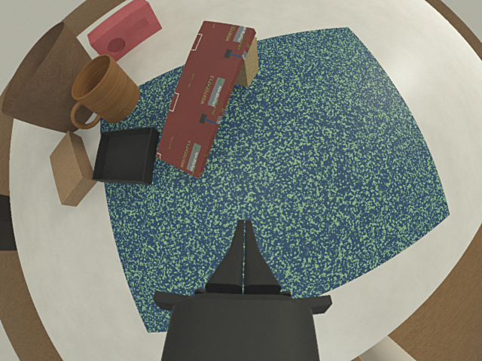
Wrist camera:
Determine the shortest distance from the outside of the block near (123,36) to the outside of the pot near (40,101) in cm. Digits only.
1.3

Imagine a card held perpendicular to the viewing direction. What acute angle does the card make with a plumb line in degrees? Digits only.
78

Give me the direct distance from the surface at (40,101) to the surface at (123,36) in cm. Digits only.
21.6

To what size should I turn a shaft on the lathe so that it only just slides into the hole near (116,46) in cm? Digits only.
4.0

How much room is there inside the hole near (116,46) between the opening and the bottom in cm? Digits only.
1.2

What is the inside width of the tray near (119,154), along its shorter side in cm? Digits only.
7.7

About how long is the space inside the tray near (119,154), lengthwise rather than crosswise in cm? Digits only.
10.1

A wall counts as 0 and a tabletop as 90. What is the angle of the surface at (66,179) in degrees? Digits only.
90

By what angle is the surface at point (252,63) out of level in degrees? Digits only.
90

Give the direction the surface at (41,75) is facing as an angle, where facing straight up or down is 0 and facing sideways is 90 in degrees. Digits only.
87

